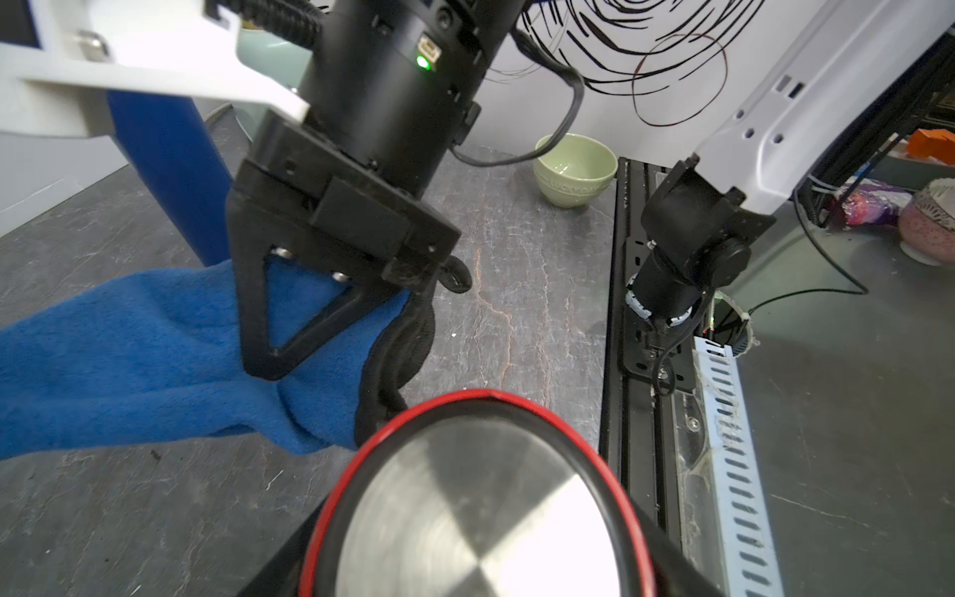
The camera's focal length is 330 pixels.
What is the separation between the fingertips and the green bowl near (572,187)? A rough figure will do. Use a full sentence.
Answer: The separation between the fingertips and the green bowl near (572,187) measures 42cm.
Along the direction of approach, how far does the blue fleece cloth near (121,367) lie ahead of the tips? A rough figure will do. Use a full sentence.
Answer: The blue fleece cloth near (121,367) lies ahead of the gripper tips, along the gripper axis, by 3cm.
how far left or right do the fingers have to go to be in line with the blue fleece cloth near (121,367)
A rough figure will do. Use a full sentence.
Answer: The side offset from the fingertips to the blue fleece cloth near (121,367) works out to 12cm left.
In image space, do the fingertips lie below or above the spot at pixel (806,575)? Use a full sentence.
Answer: The fingertips appear above the spot at pixel (806,575) in the image.
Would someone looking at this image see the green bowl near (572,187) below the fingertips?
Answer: No.
